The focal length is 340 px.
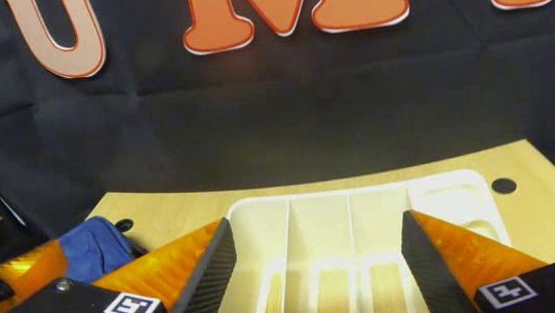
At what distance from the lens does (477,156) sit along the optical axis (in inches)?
25.72

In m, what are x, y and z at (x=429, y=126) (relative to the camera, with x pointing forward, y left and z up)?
(0.595, -0.292, 0.054)

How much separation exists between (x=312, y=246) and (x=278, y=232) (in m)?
0.062

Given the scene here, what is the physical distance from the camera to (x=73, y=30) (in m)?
0.493

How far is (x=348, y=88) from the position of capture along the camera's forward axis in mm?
537

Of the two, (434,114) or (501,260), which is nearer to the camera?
(501,260)

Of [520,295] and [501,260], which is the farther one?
[501,260]

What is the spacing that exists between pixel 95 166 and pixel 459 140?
2.724ft

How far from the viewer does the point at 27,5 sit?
0.451m

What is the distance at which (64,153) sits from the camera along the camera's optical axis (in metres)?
0.692

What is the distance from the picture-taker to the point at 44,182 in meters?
0.734

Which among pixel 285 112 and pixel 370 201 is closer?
pixel 370 201

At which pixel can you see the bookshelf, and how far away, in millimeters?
(351, 278), 490 millimeters

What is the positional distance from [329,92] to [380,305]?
40.1cm

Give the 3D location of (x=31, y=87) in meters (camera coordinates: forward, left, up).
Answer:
(0.574, 0.550, 0.128)

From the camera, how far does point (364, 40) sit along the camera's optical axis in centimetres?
46.4

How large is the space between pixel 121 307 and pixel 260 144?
57.0cm

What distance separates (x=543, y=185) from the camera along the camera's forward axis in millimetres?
513
